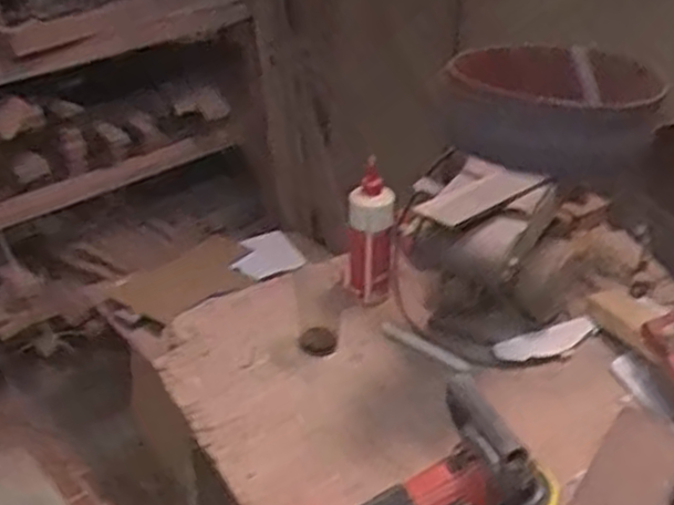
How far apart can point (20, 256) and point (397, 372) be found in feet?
4.055

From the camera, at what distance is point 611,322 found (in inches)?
47.66

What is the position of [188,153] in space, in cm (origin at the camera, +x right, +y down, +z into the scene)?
(-39.4, -26.4, 222.2)

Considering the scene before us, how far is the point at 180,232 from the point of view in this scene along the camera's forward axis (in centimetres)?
251.7

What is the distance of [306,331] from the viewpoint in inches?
48.58

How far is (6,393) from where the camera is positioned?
2054mm

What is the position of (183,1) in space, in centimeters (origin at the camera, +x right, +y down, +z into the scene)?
(-35.5, -57.9, 192.0)

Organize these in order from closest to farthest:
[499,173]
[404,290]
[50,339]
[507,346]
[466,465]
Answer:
[466,465] < [499,173] < [507,346] < [404,290] < [50,339]

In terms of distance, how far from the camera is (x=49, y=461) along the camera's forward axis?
1973mm

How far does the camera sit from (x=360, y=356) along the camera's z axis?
121.7 centimetres

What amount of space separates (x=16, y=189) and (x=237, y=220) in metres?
0.642

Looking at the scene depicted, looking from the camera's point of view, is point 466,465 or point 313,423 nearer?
point 466,465

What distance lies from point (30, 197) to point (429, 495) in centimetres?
133.5

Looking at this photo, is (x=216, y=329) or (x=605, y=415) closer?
(x=605, y=415)

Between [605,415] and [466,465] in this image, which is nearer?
[466,465]

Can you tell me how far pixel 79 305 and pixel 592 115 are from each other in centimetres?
124.8

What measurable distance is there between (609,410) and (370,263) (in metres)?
0.403

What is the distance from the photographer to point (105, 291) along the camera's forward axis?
6.125 ft

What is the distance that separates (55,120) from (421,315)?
1103 mm

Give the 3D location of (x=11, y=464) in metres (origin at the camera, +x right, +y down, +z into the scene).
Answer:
(-0.754, 0.491, 1.976)

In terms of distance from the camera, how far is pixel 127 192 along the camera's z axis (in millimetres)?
2283

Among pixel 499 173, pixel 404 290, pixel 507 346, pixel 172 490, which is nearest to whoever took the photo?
pixel 499 173

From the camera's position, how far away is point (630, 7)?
54.58 inches
